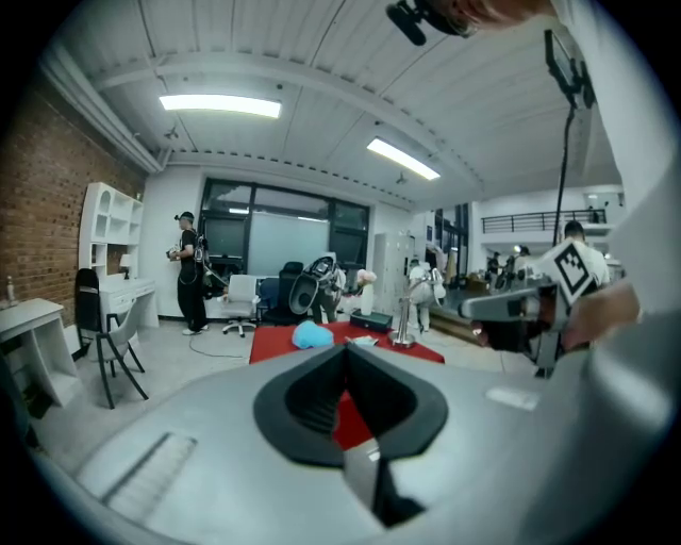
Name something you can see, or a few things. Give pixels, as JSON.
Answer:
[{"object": "person", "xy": [192, 273]}]

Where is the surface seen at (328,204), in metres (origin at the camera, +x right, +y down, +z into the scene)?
(-0.292, -1.363, 3.430)

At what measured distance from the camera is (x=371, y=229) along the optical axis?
3.722 meters

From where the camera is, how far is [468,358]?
1.705 meters

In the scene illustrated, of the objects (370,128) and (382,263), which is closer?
(370,128)

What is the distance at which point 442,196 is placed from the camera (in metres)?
3.179

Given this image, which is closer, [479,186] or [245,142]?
[245,142]

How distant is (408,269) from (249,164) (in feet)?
12.648

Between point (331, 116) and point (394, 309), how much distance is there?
3659 millimetres

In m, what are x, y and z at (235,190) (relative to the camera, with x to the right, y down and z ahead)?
(-2.018, -1.460, 2.584)

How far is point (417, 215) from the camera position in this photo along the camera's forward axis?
423.4 centimetres

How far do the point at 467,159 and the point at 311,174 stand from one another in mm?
2671

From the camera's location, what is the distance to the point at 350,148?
209.1 centimetres

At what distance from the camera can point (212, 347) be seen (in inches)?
62.81

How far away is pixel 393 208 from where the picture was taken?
12.544ft

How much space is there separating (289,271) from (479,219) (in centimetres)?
901.5

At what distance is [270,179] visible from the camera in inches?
103.05

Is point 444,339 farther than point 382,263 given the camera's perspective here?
No
